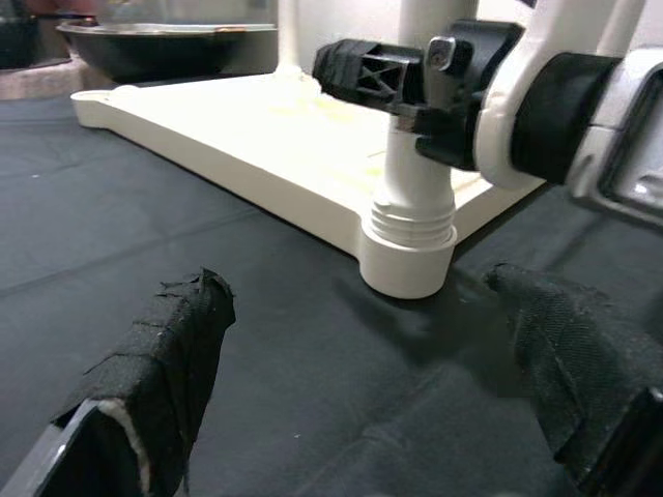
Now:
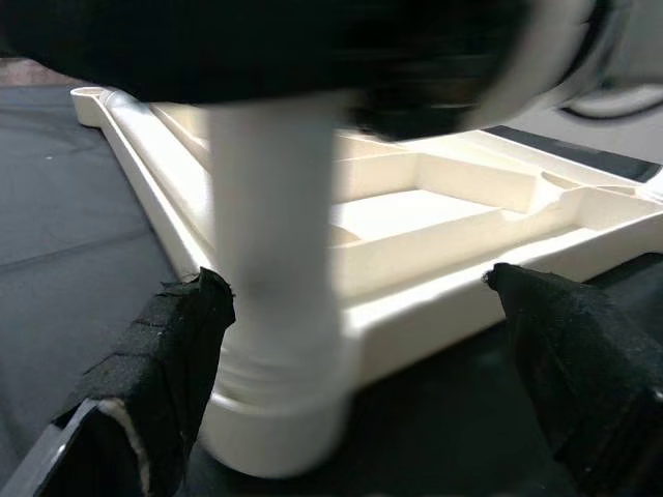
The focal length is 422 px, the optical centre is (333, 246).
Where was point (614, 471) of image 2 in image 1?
on the gripper
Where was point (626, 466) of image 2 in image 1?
on the gripper
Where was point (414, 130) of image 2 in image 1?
moved
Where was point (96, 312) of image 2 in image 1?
[83, 337]
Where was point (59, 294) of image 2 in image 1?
[45, 319]
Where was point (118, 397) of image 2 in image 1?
on the gripper
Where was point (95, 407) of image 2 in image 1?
on the gripper
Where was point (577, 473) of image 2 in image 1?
on the gripper
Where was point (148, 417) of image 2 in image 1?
on the gripper
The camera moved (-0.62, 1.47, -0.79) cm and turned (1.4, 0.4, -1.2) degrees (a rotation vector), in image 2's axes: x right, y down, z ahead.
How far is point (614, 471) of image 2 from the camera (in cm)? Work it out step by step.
Match in image 1: it moves with the camera, so can't triangulate
Depth ~ 6.3 cm
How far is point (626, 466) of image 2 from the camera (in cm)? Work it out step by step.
Match in image 1: it moves with the camera, so can't triangulate
Depth ~ 6.2 cm
